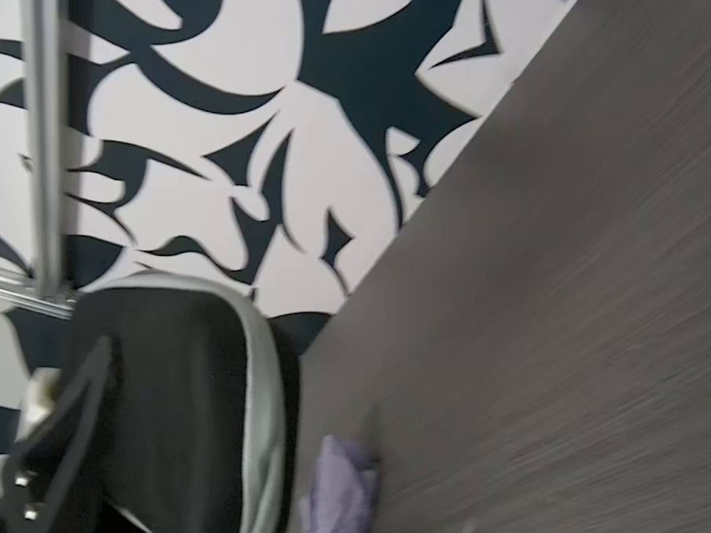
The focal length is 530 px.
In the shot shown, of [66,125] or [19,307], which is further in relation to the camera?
[19,307]

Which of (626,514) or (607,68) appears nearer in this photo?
(626,514)

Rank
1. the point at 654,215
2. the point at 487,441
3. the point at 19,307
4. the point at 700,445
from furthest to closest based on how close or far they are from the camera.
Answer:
1. the point at 19,307
2. the point at 487,441
3. the point at 654,215
4. the point at 700,445

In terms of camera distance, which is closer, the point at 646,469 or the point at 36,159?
the point at 646,469

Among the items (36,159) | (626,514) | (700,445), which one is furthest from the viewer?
(36,159)

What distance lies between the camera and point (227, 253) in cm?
71.9

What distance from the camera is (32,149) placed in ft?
1.883

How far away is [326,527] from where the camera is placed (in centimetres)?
47.6

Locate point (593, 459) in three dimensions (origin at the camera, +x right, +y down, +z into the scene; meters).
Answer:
(0.127, 0.097, 0.280)

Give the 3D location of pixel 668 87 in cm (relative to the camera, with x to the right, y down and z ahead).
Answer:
(18.2, -9.7, 31.3)

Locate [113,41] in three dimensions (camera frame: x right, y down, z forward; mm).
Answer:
(-234, -202, 511)

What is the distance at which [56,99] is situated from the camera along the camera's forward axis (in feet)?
1.758

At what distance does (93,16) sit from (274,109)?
0.595 ft

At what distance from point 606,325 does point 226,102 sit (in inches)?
16.54

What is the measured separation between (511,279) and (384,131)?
0.237 metres

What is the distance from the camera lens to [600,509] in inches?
10.51

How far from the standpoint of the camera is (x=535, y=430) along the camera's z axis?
32.7 centimetres

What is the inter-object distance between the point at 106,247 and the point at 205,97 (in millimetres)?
296

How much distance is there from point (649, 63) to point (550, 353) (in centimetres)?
17.9

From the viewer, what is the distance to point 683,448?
23.8 centimetres

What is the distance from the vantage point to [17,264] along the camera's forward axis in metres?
0.751

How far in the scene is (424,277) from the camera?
21.24 inches

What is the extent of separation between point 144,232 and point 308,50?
34.2 centimetres
